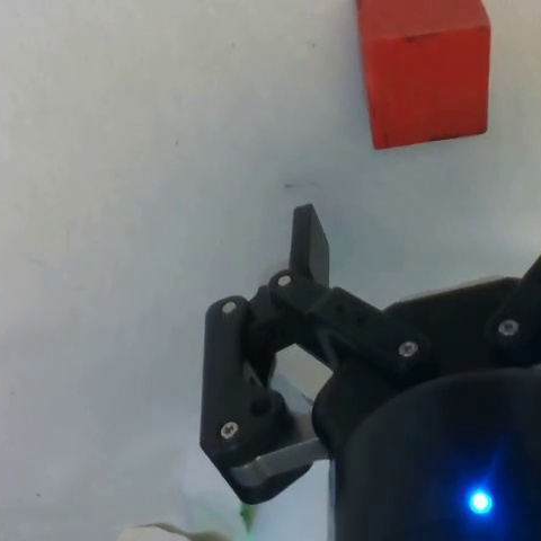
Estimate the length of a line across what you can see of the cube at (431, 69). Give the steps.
Physical size ≈ 4.9 cm
Edge pixels: (364, 75), (489, 64)
Size in pixels = √((489 − 364)² + (75 − 64)²) = 125 px
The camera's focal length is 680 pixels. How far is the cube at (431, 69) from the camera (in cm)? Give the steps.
Distance from the camera = focal length × physical size / size in pixels = 680 × 4.9 / 125 = 26.7 cm
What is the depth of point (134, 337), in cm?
44.2
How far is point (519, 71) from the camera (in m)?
0.328
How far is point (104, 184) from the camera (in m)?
0.355
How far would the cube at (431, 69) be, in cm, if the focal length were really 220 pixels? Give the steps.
Distance from the camera = focal length × physical size / size in pixels = 220 × 4.9 / 125 = 8.6 cm
